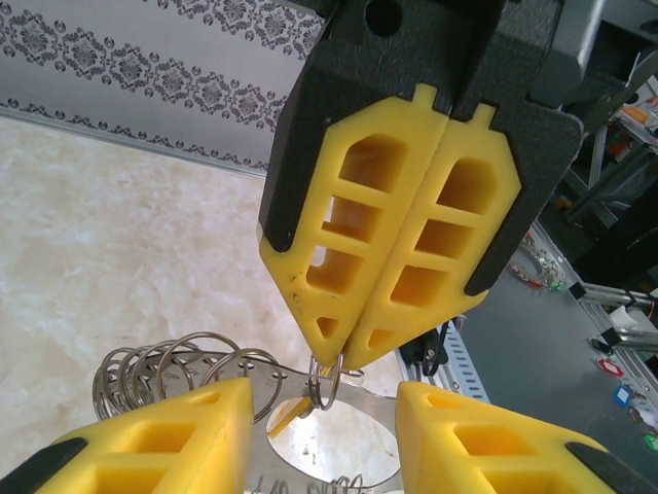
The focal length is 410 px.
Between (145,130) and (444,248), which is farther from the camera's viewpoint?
(145,130)

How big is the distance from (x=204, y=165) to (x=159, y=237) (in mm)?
180

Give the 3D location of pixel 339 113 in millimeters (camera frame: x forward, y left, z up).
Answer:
(69, -3, 23)

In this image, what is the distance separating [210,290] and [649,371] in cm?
81.9

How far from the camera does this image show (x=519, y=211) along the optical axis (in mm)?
80

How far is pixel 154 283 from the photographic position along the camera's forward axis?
44.9 centimetres

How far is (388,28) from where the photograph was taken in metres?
0.067

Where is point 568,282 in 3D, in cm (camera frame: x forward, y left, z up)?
(85.6, -52.5, -6.8)

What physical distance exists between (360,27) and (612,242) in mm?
3181

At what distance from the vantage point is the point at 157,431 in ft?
0.238

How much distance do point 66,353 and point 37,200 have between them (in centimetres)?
20.3

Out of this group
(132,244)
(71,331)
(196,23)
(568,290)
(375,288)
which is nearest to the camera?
(375,288)

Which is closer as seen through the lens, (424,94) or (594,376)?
(424,94)

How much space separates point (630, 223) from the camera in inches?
100.69

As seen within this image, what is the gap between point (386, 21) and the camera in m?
0.068

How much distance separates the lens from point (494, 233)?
83 mm

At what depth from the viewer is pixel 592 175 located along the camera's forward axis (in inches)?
127.47

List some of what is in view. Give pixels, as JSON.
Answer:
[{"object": "hoop", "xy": [326, 384]}, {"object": "small yellow key", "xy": [289, 415]}]
